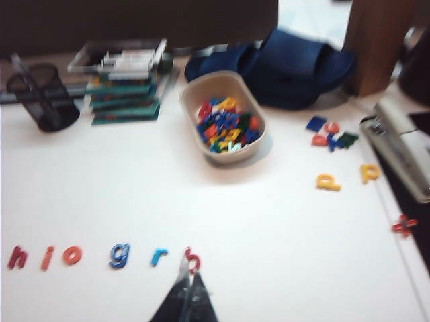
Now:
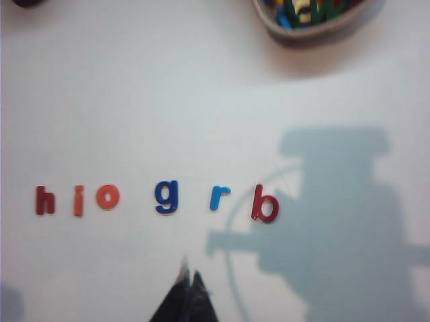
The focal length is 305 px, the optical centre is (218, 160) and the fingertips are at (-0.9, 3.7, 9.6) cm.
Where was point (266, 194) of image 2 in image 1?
[192, 253]
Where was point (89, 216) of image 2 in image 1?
[54, 270]
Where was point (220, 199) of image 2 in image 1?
[159, 258]
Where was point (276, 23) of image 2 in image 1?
[207, 150]
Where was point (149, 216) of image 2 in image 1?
[104, 269]
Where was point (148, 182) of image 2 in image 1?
[106, 245]
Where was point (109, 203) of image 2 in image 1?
[73, 260]
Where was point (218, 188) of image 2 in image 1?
[159, 250]
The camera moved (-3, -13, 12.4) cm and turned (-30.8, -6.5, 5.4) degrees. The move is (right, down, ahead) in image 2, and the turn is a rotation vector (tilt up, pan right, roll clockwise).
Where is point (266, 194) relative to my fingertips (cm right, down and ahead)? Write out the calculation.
Match in image 1: (192, 253)
Lens distortion: small
Corrected for the turn = (192, 253) rotated by (30.8, 6.5, -5.4) degrees = (228, 85)
Disparity in y = 85 - 194 = -109 px
Pixels from centre = 85 - 160 = -75 px
Depth = (focal length × move down - pixels from centre × move ahead) / disparity = (305 × (-13) - (-75) × 12.4) / (-109) = (-3965 - (-930)) / (-109) = -3035 / (-109) = 27.8 cm
Right of the camera = (x - centre x) × depth / focal length = (266 - 218) × 27.8 / 305 = 4.4 cm
Down from the camera = (y - centre y) × depth / focal length = (194 - 160) × 27.8 / 305 = 3.1 cm
Offset = (right, down, depth) - fingertips = (4.4, 3.1, 27.8) - (-0.9, 3.7, 9.6) = (5.3, -0.6, 18.2) cm
If I closed now, would that point be between the fingertips? no
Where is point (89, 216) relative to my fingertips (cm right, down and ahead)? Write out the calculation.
Match in image 1: (54, 270)
Lens distortion: small
Corrected for the turn = (54, 270) rotated by (30.8, 6.5, -5.4) degrees = (106, 112)
Disparity in y = 112 - 216 = -104 px
Pixels from centre = 112 - 160 = -48 px
Depth = (focal length × move down - pixels from centre × move ahead) / disparity = (305 × (-13) - (-48) × 12.4) / (-104) = (-3965 - (-595.2)) / (-104) = -3369.8 / (-104) = 32.4 cm
Right of the camera = (x - centre x) × depth / focal length = (89 - 218) × 32.4 / 305 = -13.7 cm
Down from the camera = (y - centre y) × depth / focal length = (216 - 160) × 32.4 / 305 = 5.9 cm
Offset = (right, down, depth) - fingertips = (-13.7, 5.9, 32.4) - (-0.9, 3.7, 9.6) = (-12.8, 2.2, 22.8) cm
If I closed now, would that point be between the fingertips? no
